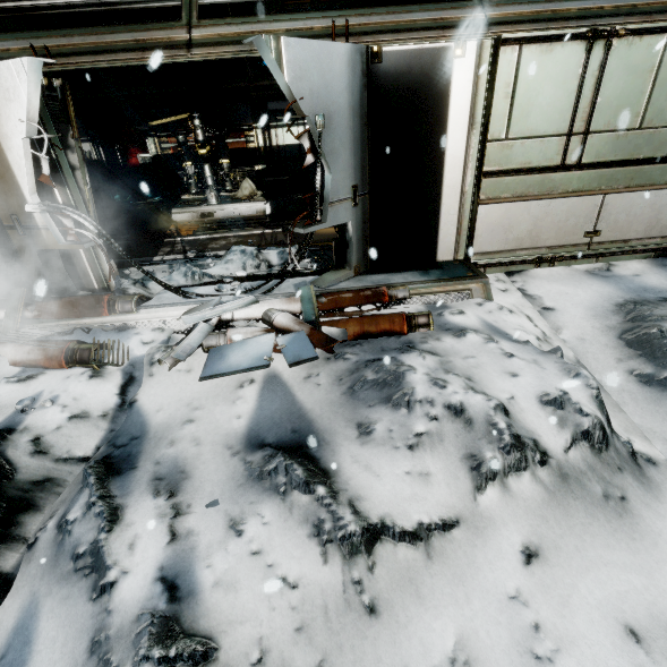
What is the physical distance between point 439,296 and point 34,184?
5176mm

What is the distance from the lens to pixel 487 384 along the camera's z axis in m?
3.05

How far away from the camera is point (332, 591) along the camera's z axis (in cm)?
216

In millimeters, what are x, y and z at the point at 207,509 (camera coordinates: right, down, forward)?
(-891, 1243, 2553)

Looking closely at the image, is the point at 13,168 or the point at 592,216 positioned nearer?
the point at 13,168

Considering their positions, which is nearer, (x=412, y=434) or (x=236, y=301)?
(x=412, y=434)

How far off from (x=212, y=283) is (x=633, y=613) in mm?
5406

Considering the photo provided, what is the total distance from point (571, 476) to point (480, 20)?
517cm

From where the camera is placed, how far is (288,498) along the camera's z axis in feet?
7.87

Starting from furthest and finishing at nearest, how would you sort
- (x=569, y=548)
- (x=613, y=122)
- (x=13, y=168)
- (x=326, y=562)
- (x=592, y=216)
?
1. (x=592, y=216)
2. (x=613, y=122)
3. (x=13, y=168)
4. (x=569, y=548)
5. (x=326, y=562)

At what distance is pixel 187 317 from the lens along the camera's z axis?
4325 mm

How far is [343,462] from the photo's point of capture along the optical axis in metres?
2.70

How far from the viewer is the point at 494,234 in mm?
5336

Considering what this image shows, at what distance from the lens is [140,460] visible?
300cm

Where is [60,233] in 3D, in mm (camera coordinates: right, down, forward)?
(-3440, -1257, 4504)

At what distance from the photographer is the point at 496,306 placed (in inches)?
183

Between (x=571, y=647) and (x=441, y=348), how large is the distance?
2296 mm

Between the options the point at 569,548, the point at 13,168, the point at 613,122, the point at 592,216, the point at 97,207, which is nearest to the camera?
the point at 569,548

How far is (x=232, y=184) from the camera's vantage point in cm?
1104

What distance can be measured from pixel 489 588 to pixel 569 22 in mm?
6108

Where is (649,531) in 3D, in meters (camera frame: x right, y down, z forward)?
(2.26, 1.42, 2.63)

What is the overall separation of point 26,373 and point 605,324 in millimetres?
6740

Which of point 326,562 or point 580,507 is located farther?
point 580,507
